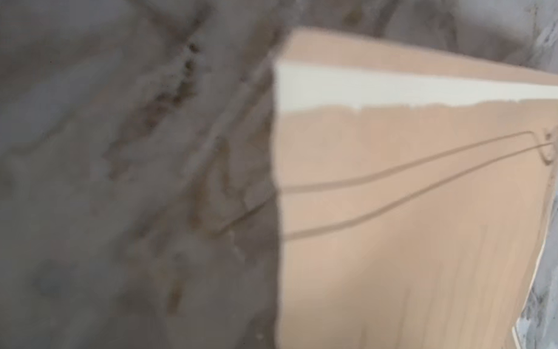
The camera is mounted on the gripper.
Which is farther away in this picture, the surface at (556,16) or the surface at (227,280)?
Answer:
The surface at (556,16)
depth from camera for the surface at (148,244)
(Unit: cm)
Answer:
10.1 cm
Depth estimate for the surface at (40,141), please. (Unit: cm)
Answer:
9.3 cm
